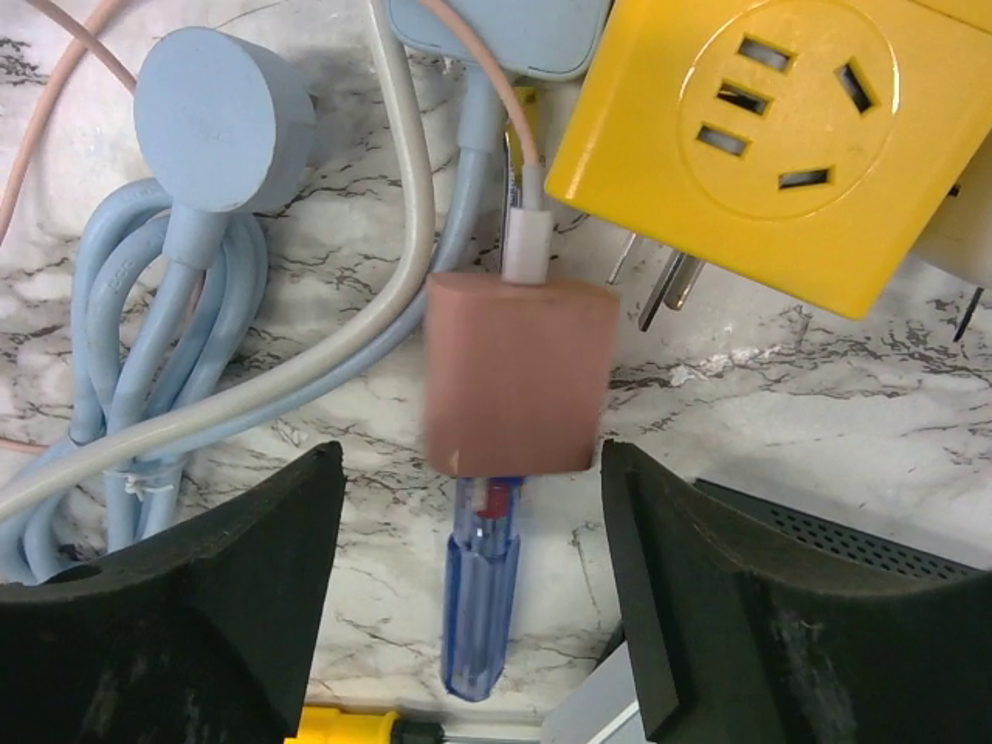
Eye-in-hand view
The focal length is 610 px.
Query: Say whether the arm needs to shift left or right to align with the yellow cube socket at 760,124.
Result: right
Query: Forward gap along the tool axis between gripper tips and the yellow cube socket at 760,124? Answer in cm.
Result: 0.5 cm
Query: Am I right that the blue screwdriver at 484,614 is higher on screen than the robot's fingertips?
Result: no
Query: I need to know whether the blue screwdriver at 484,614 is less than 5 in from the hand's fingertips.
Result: yes
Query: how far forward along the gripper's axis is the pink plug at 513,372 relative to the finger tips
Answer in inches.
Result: 0.3 in
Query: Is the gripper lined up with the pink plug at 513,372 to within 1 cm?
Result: no
